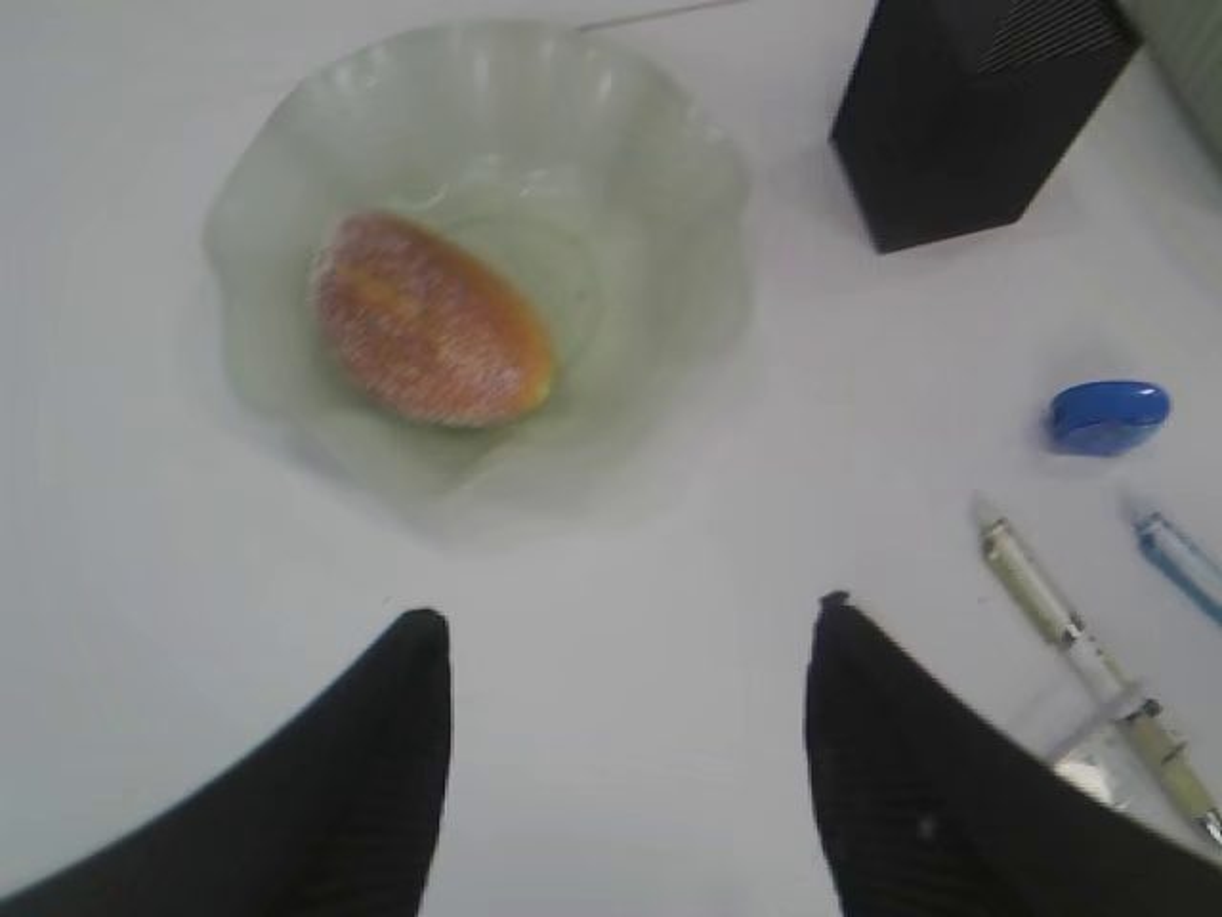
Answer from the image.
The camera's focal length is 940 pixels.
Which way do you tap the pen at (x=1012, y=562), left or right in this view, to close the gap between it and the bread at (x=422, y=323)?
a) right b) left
b

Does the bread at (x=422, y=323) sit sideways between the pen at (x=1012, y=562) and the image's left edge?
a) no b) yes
b

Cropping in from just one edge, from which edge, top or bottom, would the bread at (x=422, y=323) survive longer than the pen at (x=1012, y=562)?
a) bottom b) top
a

